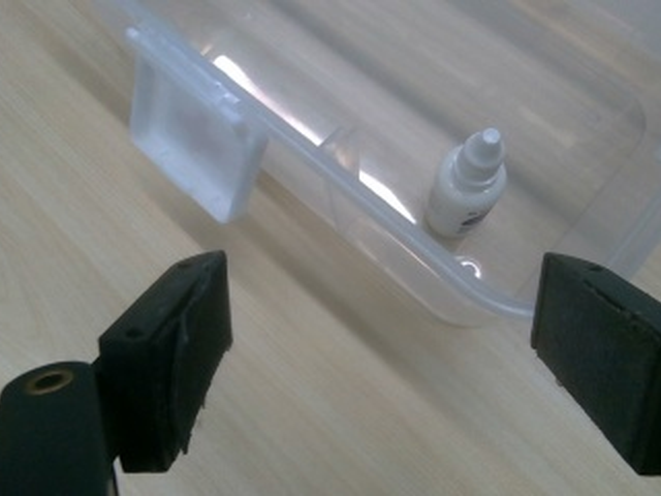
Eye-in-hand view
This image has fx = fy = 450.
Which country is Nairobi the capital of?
Kenya
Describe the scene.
A clear plastic container with a white latch sits on a light wood-grain surface. A small white bottle with a pointed cap stands inside it. Two black gripper fingers reach in from the lower left and right.
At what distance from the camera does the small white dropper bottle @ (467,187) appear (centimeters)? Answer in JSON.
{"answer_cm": 18.7}
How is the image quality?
The image is a bit soft and hazy, with bright reflections on the clear plastic.
